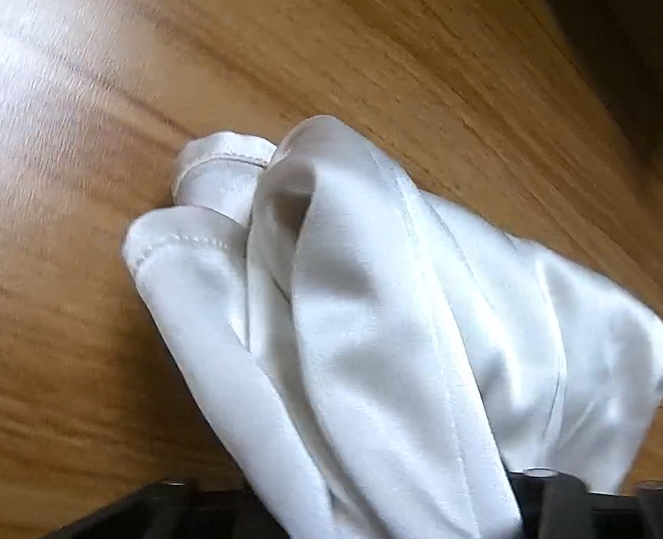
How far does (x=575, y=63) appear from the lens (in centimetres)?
28.9

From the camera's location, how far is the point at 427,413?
79mm

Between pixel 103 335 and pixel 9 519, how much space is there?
60 millimetres

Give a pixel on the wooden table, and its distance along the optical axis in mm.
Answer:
(73, 114), 129 mm

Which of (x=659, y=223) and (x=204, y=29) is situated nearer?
(x=204, y=29)

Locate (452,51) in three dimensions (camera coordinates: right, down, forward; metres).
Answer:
(0.051, -0.100, 0.220)

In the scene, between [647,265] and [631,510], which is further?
[647,265]

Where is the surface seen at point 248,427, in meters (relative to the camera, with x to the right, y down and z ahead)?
(-0.013, 0.024, 0.079)

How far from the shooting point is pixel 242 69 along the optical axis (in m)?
0.160

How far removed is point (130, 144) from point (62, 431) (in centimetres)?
8.1

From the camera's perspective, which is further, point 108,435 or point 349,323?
point 108,435

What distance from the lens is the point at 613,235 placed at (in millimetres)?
316

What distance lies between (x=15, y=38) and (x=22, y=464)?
0.114m

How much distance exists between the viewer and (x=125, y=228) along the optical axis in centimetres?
13.9

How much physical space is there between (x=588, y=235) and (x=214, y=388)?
0.905 feet

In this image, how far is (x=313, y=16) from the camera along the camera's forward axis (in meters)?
0.176

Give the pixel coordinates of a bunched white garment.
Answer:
(395, 310)

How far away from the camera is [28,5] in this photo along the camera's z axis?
0.386 ft

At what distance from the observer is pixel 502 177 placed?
0.238 m
